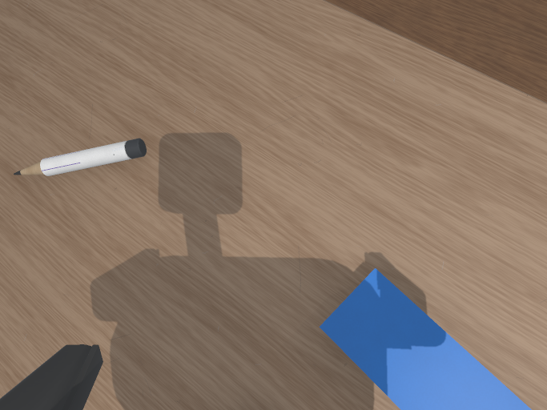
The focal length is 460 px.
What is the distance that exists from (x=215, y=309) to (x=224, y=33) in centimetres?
21.8

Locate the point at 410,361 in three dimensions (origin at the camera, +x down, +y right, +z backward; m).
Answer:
(0.086, 0.075, -0.251)

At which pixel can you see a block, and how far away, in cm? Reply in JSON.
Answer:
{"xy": [419, 360], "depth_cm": 25.0}

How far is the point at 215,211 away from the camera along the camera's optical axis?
332mm

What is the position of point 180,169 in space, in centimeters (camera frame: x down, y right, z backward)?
(-2.7, -7.0, -34.7)

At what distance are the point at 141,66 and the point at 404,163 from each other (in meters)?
0.23

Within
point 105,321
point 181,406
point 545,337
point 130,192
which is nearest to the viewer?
point 545,337

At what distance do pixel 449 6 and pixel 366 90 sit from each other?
106.8cm

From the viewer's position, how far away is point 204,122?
0.35 metres

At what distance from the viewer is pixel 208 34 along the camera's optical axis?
37.4 cm

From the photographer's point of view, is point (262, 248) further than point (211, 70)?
No

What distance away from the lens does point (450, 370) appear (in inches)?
9.68

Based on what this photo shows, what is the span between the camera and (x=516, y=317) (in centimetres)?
27.3

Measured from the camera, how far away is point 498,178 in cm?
29.5

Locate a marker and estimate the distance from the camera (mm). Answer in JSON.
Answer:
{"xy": [86, 158], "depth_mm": 352}

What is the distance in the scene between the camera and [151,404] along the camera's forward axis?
0.31 metres

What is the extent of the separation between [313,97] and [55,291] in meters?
0.24

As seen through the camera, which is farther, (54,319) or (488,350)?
(54,319)

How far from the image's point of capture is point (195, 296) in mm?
319
